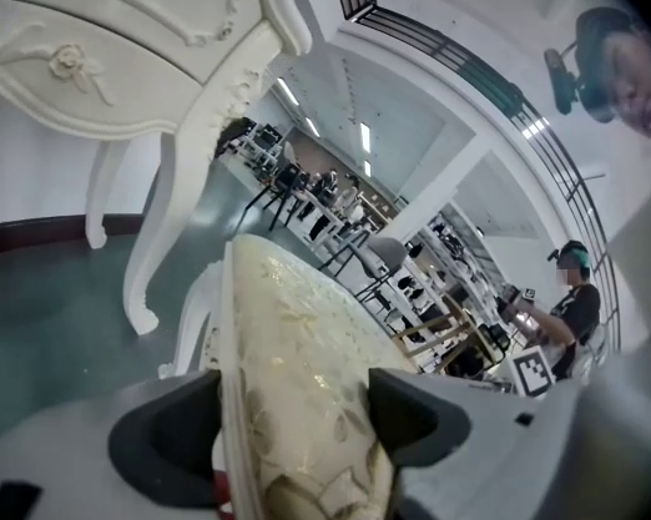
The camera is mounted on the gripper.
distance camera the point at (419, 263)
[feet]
about 8.2 feet

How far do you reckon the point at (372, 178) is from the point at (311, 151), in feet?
about 5.9 feet

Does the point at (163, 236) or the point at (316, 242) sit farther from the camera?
the point at (316, 242)

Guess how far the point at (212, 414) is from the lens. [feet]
about 0.2 feet

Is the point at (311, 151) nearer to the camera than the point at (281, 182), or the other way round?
the point at (281, 182)

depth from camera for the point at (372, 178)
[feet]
about 16.0 feet

